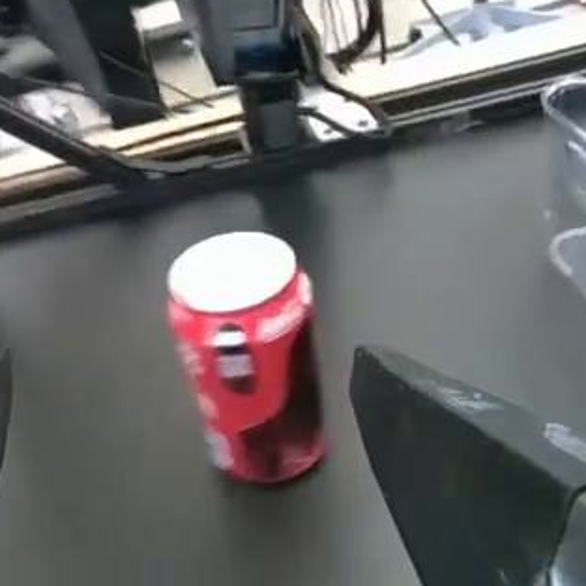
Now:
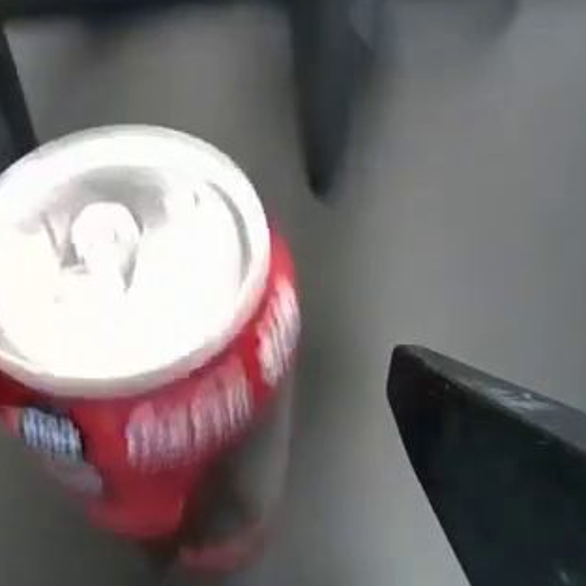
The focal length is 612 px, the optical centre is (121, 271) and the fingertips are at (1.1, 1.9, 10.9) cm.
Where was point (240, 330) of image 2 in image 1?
[285, 287]
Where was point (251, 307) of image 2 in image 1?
[289, 280]
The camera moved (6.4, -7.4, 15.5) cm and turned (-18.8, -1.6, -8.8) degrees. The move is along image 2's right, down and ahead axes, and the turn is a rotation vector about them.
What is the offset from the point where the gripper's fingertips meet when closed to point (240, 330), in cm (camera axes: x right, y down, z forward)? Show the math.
In image 1: (285, 287)
Lens distortion: small
With the camera's turn undone = (285, 287) rotated by (18.8, 1.6, 8.8) degrees = (322, 109)
Shift in y = 109 - 330 = -221 px
Pixels from centre = 109 - 271 = -162 px
Depth = (focal length * move down - pixels from centre * move ahead) / shift = (612 * (-7.4) - (-162) * 15.5) / (-221) = (-4528.8 - (-2511)) / (-221) = -2017.8 / (-221) = 9.1 cm
Right of the camera = (x - centre x) * depth / focal length = (240 - 121) * 9.1 / 612 = 1.8 cm
Down from the camera = (y - centre y) * depth / focal length = (330 - 271) * 9.1 / 612 = 0.9 cm
Offset = (right, down, depth) - fingertips = (1.8, 0.9, 9.1) - (1.1, 1.9, 10.9) = (0.7, -1.0, -1.8) cm
Between the fingers? maybe
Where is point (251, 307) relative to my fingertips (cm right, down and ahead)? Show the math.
In image 1: (289, 280)
Lens distortion: small
With the camera's turn undone = (289, 280) rotated by (18.8, 1.6, 8.8) degrees = (328, 102)
Shift in y = 102 - 307 = -205 px
Pixels from centre = 102 - 271 = -169 px
Depth = (focal length * move down - pixels from centre * move ahead) / shift = (612 * (-7.4) - (-169) * 15.5) / (-205) = (-4528.8 - (-2619.5)) / (-205) = -1909.3 / (-205) = 9.3 cm
Right of the camera = (x - centre x) * depth / focal length = (251 - 121) * 9.3 / 612 = 2.0 cm
Down from the camera = (y - centre y) * depth / focal length = (307 - 271) * 9.3 / 612 = 0.5 cm
Offset = (right, down, depth) - fingertips = (2.0, 0.5, 9.3) - (1.1, 1.9, 10.9) = (0.9, -1.4, -1.6) cm
Between the fingers? maybe
